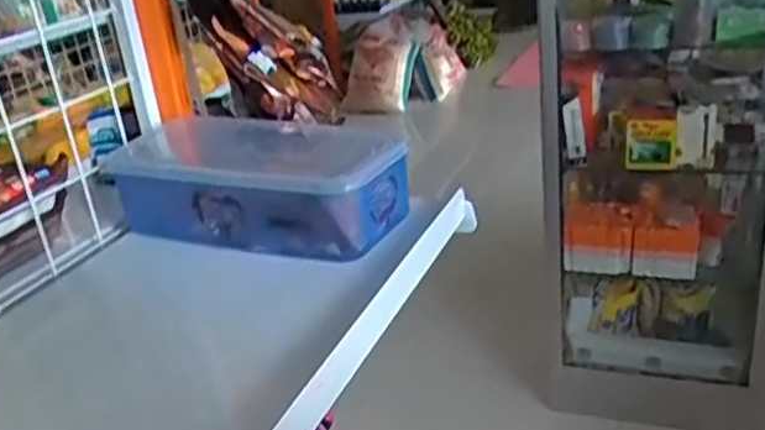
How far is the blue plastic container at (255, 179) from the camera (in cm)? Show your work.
Edges: (102, 169), (409, 199)
Actual size ≈ 26.9 cm
Size in pixels = √((409 - 102)² + (199 - 169)²) = 308 px
Focal length ≈ 780 px
Distance from the camera = focal length × actual size / size in pixels = 780 × 26.9 / 308 = 68.1 cm
